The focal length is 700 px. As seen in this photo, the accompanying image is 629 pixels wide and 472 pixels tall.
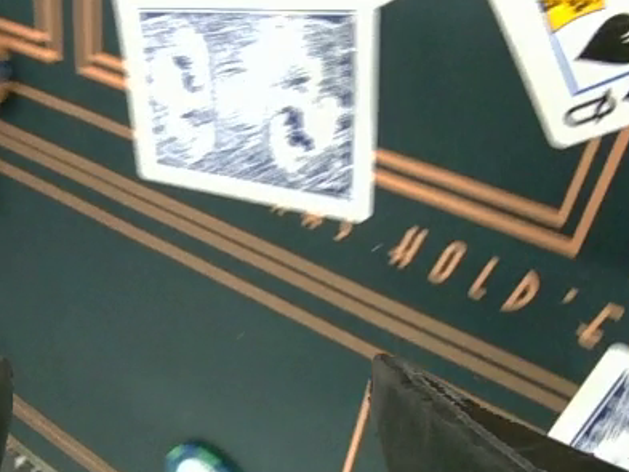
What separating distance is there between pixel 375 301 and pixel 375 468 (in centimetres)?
6.6

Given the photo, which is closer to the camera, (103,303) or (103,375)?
(103,303)

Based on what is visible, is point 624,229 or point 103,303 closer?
point 624,229

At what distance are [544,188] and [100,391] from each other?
0.224 meters

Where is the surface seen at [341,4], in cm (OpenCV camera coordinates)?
(0.6, -5.9, 18.6)

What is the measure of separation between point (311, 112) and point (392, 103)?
2.5 cm

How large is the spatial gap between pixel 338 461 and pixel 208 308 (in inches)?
2.86

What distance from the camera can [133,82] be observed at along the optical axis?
0.232 m

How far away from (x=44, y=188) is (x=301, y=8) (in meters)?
0.145

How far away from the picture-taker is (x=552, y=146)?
0.570ft

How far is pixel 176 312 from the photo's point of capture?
26.5 centimetres

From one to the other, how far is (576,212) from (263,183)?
8.9 cm

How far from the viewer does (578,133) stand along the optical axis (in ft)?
0.558

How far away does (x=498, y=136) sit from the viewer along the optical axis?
0.588 feet

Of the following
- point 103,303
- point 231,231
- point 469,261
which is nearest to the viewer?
point 469,261

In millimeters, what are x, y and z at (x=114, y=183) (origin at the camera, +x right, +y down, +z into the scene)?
(-75, -20, 255)

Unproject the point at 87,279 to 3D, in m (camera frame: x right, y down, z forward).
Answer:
(-0.098, 0.018, 0.287)

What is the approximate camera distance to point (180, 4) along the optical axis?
21.1 cm

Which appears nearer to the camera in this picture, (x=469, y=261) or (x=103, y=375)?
(x=469, y=261)

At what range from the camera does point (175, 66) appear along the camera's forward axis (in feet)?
0.724

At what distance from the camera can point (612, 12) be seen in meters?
0.158

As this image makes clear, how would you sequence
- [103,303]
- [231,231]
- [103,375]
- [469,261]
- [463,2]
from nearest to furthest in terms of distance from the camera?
[463,2] < [469,261] < [231,231] < [103,303] < [103,375]

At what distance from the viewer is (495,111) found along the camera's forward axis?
177 mm
